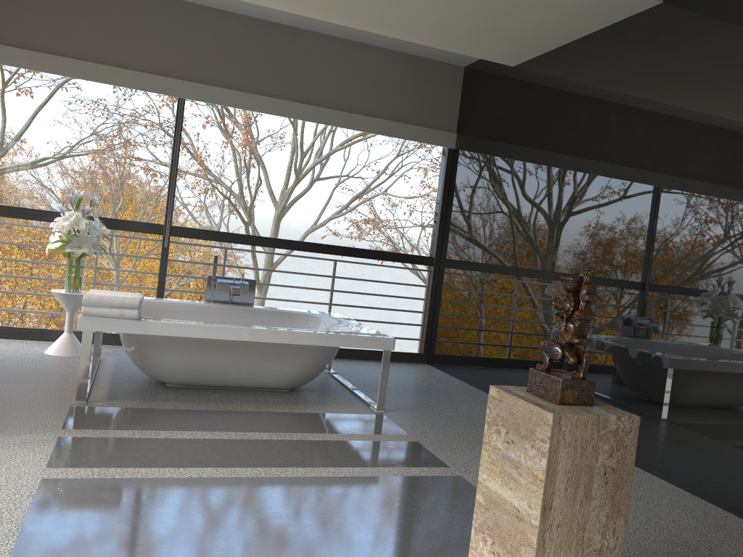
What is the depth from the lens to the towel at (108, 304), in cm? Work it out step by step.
Opposite edges: (81, 301), (141, 306)
True size across the view ≈ 35.8 cm
Size in the image = √((141 - 81)² + (306 - 301)²) = 60 px
Focal length ≈ 640 px
Depth = focal length · true size / size in the image = 640 · 35.8 / 60 = 381.9 cm
